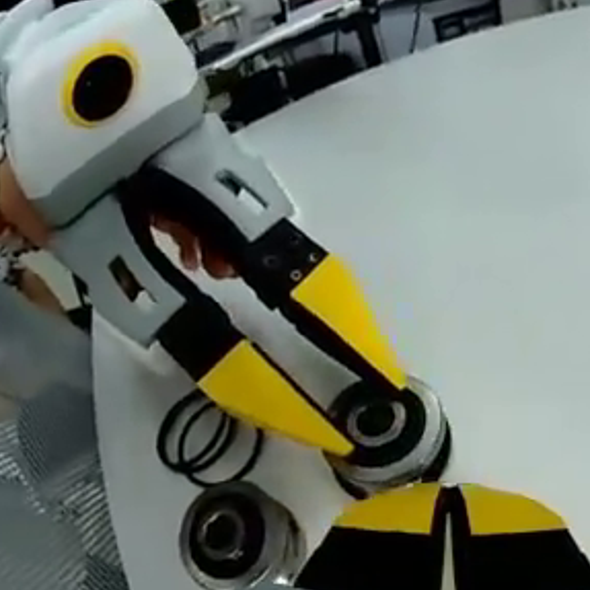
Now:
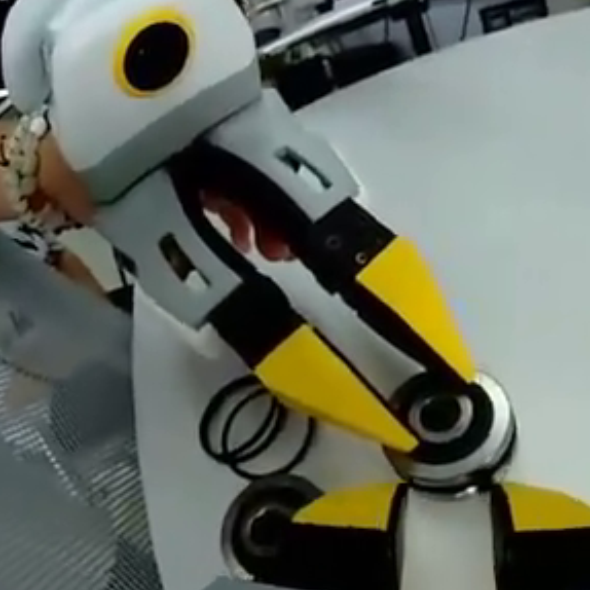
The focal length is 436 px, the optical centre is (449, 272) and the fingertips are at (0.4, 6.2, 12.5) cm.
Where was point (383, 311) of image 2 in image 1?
[317, 325]
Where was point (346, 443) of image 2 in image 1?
[290, 450]
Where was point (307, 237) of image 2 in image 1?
[245, 257]
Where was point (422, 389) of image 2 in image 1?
[358, 397]
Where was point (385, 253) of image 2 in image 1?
[318, 270]
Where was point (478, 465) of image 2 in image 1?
[412, 467]
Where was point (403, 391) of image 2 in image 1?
[342, 399]
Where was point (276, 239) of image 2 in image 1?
[219, 258]
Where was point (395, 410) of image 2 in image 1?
[333, 417]
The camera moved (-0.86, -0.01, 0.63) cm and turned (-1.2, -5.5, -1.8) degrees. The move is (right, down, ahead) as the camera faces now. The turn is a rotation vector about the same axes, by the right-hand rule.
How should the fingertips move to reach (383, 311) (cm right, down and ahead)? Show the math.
Same point in image 1: (317, 325)
Lens distortion: too large to triangulate
Estimated depth ~ 13.3 cm
Right of the camera = (x - centre x) * depth / focal length = (383 - 449) * 13.3 / 436 = -2.0 cm
Down from the camera = (y - centre y) * depth / focal length = (311 - 272) * 13.3 / 436 = 1.2 cm
From the fingertips = (right, down, depth) - fingertips = (-2.0, 1.2, 13.3) - (0.4, 6.2, 12.5) = (-2.4, -5.0, 0.8) cm
Is that point where the fingertips would close? no
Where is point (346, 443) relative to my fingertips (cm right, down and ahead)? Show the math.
Same point in image 1: (290, 450)
Lens distortion: too large to triangulate
Estimated depth ~ 14.8 cm
Right of the camera ~ -3.8 cm
Down from the camera ~ 6.3 cm
From the fingertips = (right, down, depth) - fingertips = (-3.8, 6.3, 14.8) - (0.4, 6.2, 12.5) = (-4.2, 0.1, 2.3) cm
Is that point where the fingertips would close? no
